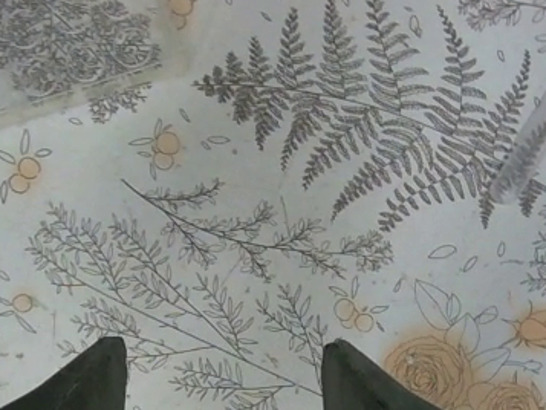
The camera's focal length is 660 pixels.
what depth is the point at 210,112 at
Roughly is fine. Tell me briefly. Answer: The distance between the lens and the point at 210,112 is 29 centimeters.
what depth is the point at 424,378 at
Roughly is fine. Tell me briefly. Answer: The distance between the lens and the point at 424,378 is 29 centimeters.
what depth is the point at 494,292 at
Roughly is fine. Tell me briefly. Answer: The distance between the lens and the point at 494,292 is 30 centimeters.
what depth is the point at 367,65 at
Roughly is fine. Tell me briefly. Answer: The distance between the lens and the point at 367,65 is 30 centimeters.
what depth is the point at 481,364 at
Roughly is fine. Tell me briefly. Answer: The distance between the lens and the point at 481,364 is 29 centimeters.
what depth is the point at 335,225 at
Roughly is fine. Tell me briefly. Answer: The distance between the lens and the point at 335,225 is 29 centimeters.
